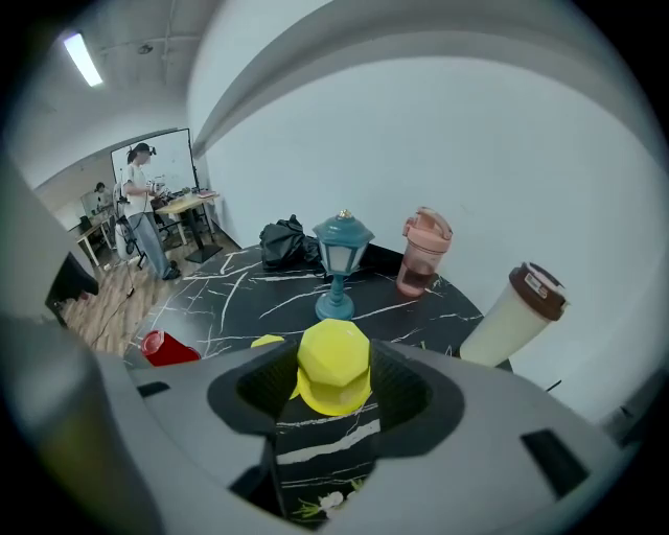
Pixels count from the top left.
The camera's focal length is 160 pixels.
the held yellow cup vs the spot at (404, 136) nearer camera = held yellow cup
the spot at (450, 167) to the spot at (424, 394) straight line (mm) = 471
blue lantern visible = True.
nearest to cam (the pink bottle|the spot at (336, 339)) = spot at (336, 339)
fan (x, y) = Not in view.
